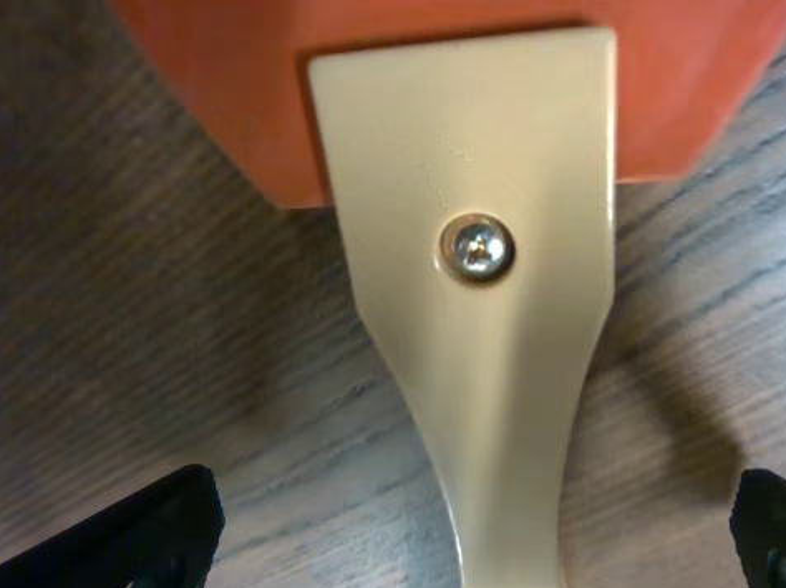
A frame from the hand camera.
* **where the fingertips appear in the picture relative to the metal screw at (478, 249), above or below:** below
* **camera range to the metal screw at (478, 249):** 6.9 cm
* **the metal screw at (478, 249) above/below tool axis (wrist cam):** 4.8 cm up
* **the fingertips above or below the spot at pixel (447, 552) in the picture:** above
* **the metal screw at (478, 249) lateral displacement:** 0.1 cm right
